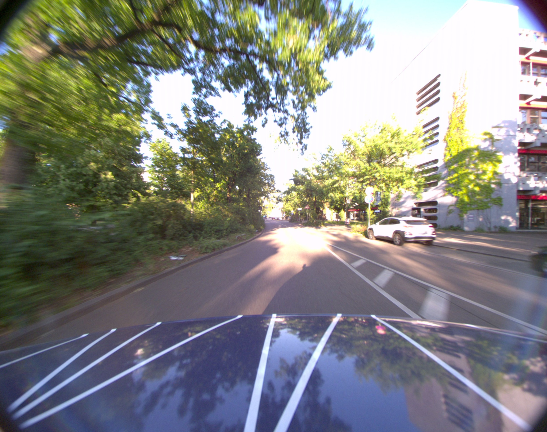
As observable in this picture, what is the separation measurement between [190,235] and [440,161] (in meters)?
23.4

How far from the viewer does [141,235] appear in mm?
6634

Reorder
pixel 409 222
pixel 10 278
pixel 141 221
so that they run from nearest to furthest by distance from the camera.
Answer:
pixel 10 278 → pixel 141 221 → pixel 409 222

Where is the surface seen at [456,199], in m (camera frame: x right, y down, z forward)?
(16.38, -1.65, 17.26)

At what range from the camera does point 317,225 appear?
30.2 metres

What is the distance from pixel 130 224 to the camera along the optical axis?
258 inches

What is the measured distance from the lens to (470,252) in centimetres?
858

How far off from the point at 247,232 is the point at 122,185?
11.9 m

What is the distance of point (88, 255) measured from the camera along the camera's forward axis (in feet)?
13.3

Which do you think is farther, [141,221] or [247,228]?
[247,228]

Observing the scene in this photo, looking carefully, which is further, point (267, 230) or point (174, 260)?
point (267, 230)

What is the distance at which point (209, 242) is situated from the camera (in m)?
9.96

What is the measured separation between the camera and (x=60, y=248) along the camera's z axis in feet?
11.6

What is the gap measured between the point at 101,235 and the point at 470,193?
2442cm

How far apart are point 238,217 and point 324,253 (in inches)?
334

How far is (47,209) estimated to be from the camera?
383 centimetres

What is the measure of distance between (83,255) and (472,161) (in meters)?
25.2

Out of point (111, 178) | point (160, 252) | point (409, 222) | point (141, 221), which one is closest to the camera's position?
point (160, 252)

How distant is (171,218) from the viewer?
7.59m

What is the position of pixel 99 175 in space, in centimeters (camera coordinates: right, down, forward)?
(-1346, -327, 1475)

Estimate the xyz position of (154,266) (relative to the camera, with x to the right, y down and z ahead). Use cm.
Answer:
(-365, 146, 583)

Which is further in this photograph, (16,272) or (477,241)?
(477,241)

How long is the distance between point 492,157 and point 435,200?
5127mm
